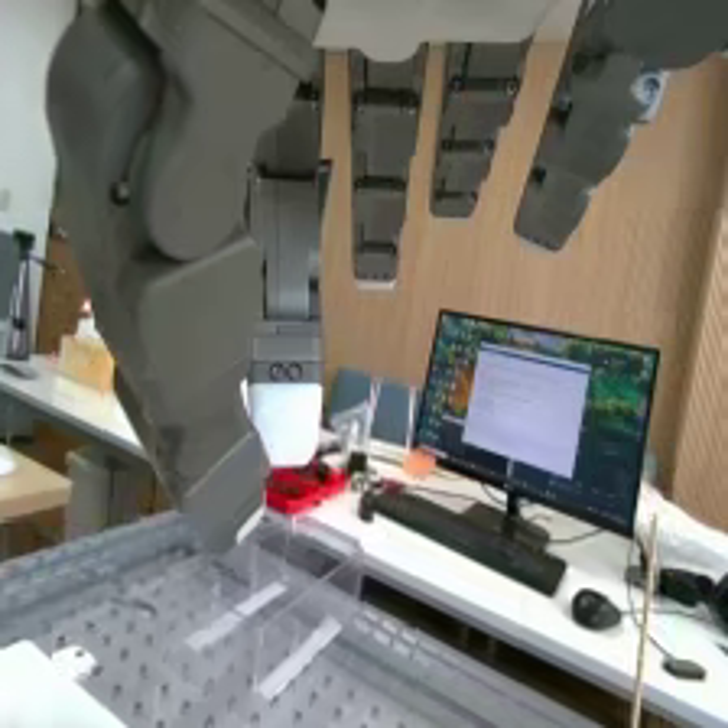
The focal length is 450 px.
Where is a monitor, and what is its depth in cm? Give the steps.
Pixel: (557, 420)
Endpoints: (424, 403), (645, 442)
Span in the image = sqrt((645 - 424)**2 + (442 - 403)**2) = 224 px
Real span ~ 52.2 cm
Distance from the camera = focal length * real span / span in the image = 450 * 52.2 / 224 = 104.9 cm
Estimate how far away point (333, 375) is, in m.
3.201
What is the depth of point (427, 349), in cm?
294.4
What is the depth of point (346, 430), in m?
1.328
